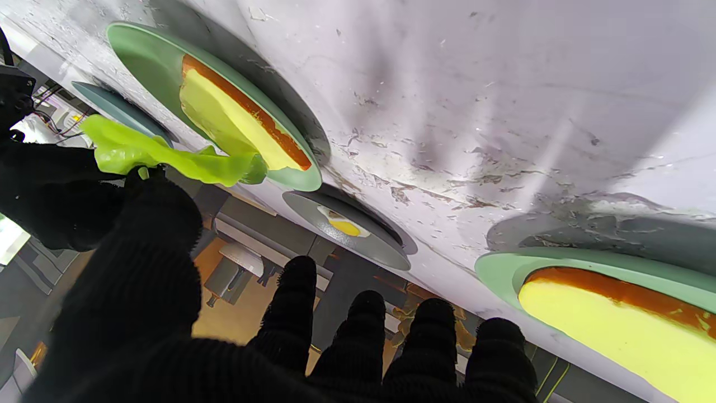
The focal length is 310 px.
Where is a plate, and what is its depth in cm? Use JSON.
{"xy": [364, 247], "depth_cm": 42.4}
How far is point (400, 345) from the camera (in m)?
0.573
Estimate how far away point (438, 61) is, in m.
0.110
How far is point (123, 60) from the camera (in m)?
0.232
